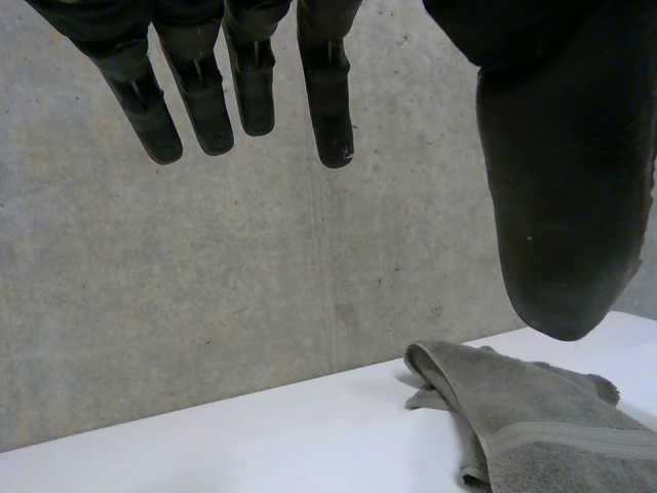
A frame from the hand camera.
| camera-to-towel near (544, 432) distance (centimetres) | 38.2 |
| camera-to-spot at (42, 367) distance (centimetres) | 57.7 |
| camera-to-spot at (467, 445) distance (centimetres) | 47.1 |
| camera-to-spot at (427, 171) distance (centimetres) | 73.7 |
